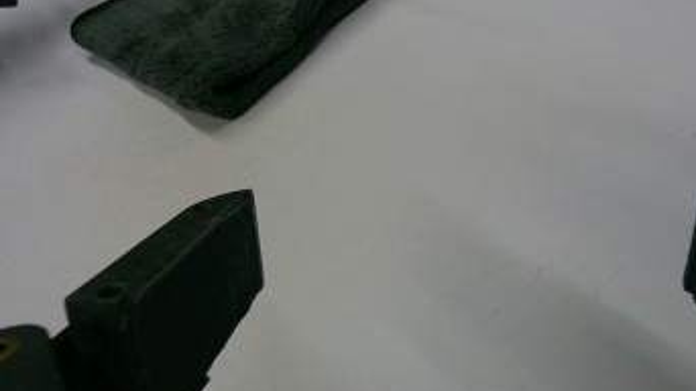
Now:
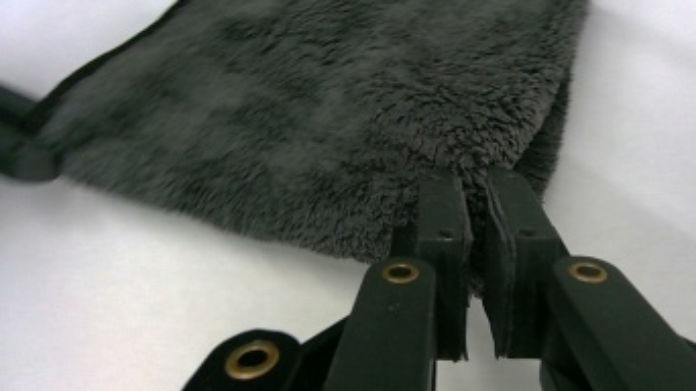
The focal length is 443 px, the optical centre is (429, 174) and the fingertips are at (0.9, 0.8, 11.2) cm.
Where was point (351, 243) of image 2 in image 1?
[198, 98]
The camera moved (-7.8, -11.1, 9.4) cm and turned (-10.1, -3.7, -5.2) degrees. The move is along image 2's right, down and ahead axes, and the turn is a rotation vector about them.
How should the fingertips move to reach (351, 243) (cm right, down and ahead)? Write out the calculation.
In image 1: (198, 98)
Lens distortion: small
Without the rotation = (198, 98) rotated by (10.1, 3.7, 5.2) degrees = (234, -2)
Parallax in y = -2 − 243 = -245 px
Pixels from centre = -2 − 174 = -176 px
Depth = (focal length × move down − pixels from centre × move ahead) / parallax = (443 × (-11.1) − (-176) × 9.4) / (-245) = (-4917.3 − (-1654.4)) / (-245) = -3262.9 / (-245) = 13.3 cm
Right of the camera = (x − centre x) × depth / focal length = (351 − 429) × 13.3 / 443 = -2.3 cm
Down from the camera = (y − centre y) × depth / focal length = (243 − 174) × 13.3 / 443 = 2.1 cm
Offset = (right, down, depth) − fingertips = (-2.3, 2.1, 13.3) − (0.9, 0.8, 11.2) = (-3.2, 1.3, 2.1) cm
Would the fingertips close on that exact spot? no
